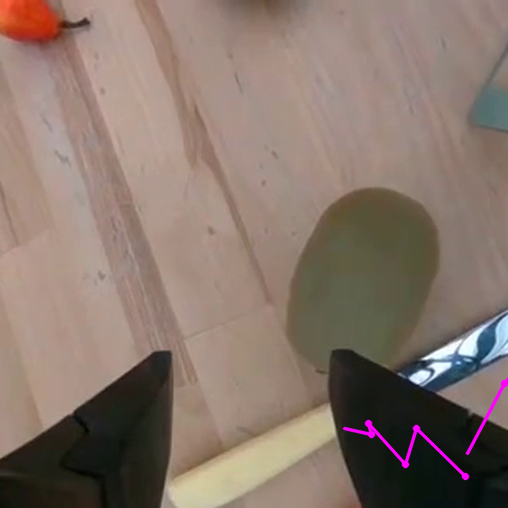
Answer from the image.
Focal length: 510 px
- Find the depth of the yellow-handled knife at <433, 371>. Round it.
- 0.20 metres
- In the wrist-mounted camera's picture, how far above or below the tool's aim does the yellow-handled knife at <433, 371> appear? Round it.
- Down by 0.05 metres
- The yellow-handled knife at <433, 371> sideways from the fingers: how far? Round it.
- Right by 0.08 metres
